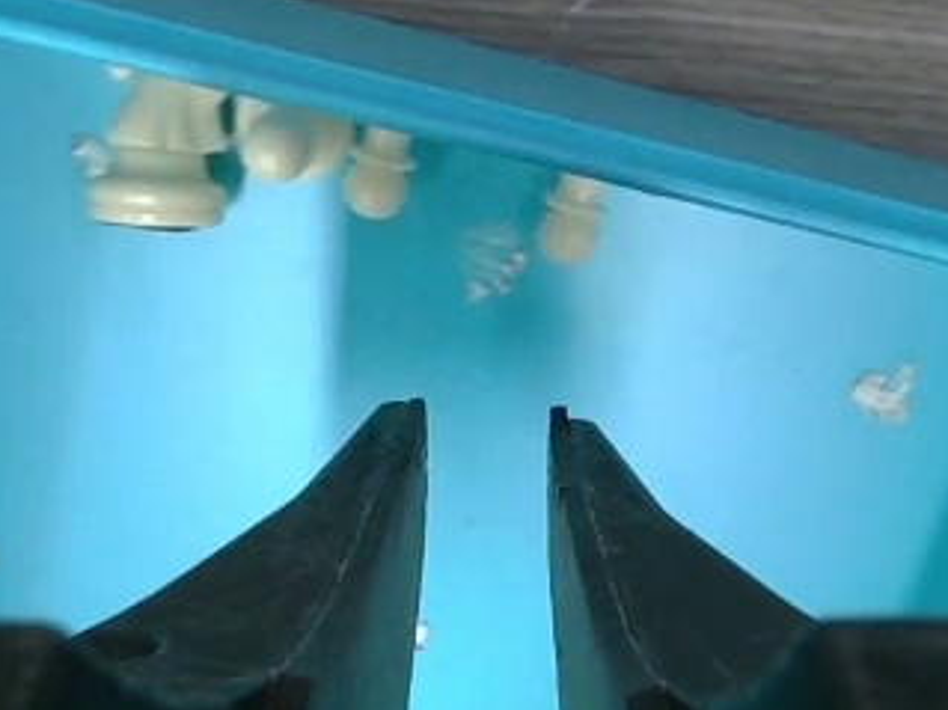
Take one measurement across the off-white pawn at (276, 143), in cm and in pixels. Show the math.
Real span ≈ 1.4 cm
Endpoints: (238, 135), (343, 157)
Span in the image = √((343 - 238)² + (157 - 135)²) = 107 px
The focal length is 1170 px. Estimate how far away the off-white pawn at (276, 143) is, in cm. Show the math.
Depth = focal length · real span / span in the image = 1170 · 1.4 / 107 = 15.3 cm
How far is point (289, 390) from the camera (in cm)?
17.2
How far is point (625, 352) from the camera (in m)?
0.173
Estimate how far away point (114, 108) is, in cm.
15.9
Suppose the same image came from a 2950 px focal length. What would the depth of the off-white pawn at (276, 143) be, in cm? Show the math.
Depth = focal length · real span / span in the image = 2950 · 1.4 / 107 = 38.6 cm
